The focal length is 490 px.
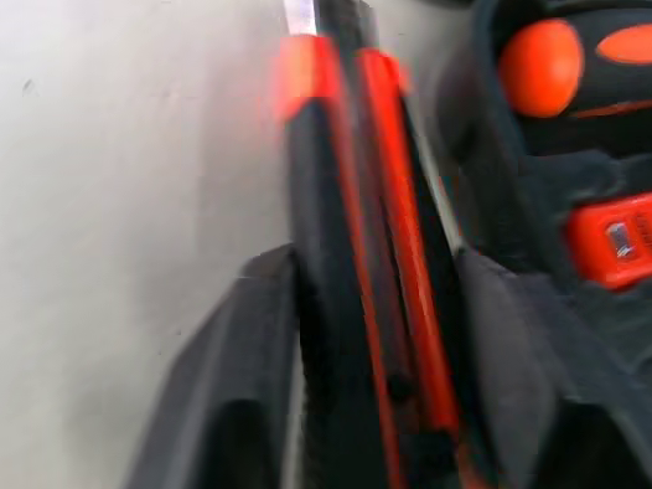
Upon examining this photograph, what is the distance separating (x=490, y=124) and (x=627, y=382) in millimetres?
63

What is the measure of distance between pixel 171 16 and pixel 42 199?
5.6 cm

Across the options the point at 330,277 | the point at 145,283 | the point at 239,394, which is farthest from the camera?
the point at 145,283

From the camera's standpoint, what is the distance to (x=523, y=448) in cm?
6.6

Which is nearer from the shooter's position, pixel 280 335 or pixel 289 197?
pixel 280 335

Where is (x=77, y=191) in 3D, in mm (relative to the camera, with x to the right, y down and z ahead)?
(-55, -12, 109)

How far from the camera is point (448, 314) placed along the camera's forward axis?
89 mm

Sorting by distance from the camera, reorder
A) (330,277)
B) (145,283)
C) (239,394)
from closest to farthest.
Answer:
(239,394), (330,277), (145,283)

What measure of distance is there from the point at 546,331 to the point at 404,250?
0.101 ft

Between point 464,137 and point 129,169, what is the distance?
7.9cm

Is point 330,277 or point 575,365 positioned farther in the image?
point 330,277

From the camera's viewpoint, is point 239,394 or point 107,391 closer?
point 239,394

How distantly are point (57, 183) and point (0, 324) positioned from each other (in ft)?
0.104

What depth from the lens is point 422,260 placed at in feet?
0.297

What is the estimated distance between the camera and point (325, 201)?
0.299 feet

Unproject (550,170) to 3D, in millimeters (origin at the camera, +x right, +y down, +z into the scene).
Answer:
(52, -17, 113)

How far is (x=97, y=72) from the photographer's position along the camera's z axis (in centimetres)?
11.8

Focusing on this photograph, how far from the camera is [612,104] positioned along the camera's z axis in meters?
0.125

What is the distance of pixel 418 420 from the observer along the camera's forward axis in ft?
0.270

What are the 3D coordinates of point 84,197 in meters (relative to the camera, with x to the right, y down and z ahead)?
(-0.053, -0.010, 0.109)

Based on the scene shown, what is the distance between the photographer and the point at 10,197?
106 millimetres

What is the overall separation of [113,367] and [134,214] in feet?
0.108

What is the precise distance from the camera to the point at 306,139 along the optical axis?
0.315 feet
